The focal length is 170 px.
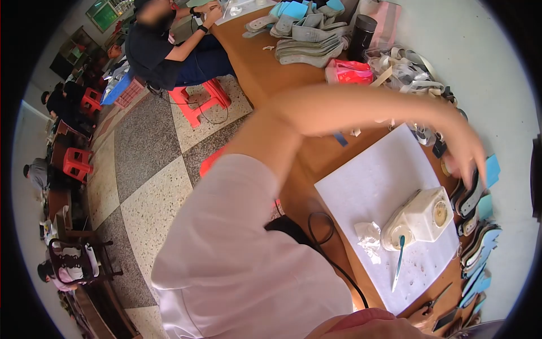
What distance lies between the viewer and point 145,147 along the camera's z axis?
1.27 m

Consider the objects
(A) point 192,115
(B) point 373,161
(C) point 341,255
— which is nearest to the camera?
(B) point 373,161

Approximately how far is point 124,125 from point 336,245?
7.322 feet

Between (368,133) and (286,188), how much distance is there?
28.8 centimetres

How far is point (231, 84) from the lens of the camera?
130.5 cm

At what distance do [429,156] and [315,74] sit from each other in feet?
1.47

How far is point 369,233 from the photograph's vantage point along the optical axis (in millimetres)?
366

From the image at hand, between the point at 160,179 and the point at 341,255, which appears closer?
the point at 341,255

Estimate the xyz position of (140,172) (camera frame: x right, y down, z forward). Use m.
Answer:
(-1.265, -0.033, 1.223)

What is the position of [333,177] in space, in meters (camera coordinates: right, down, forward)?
(0.133, 0.003, 0.413)

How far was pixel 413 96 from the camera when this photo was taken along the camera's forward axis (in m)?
0.37

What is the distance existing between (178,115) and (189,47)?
2.860 ft

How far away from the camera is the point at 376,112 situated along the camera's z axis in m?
0.43

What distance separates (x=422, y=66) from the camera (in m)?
0.35

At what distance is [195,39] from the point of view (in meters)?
0.57

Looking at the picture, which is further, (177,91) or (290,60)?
(177,91)

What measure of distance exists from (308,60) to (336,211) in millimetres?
443

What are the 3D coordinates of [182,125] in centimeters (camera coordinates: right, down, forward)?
(-82.7, -43.0, 127.4)

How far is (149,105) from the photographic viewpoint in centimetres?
134.9

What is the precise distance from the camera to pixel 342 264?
45.4 cm

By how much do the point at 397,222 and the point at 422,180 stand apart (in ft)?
0.58

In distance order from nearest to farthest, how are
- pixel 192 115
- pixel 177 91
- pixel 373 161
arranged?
pixel 373 161, pixel 177 91, pixel 192 115

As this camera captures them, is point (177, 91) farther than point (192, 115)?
No
